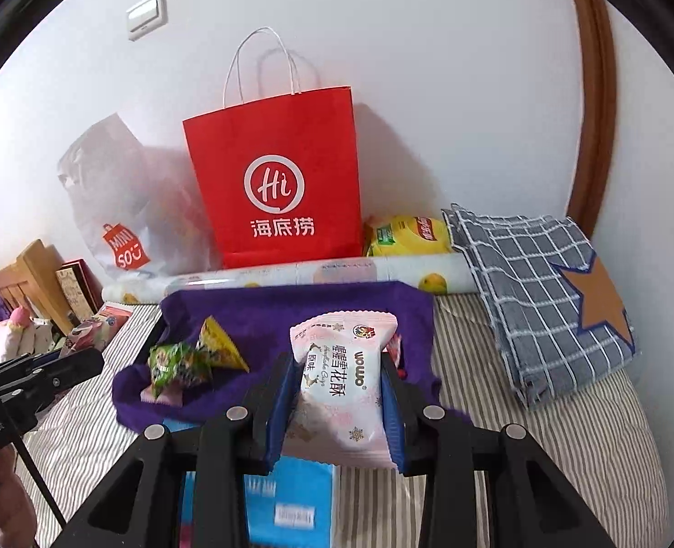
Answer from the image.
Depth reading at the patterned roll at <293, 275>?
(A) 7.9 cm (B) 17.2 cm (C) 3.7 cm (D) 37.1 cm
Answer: (D)
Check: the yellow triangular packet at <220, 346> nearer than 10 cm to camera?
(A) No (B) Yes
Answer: (A)
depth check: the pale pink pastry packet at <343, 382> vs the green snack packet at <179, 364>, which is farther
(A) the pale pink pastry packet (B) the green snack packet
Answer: (B)
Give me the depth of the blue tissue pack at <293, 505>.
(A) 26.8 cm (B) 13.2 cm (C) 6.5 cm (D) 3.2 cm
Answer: (B)
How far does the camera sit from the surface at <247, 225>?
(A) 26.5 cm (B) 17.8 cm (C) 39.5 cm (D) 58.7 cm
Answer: (C)
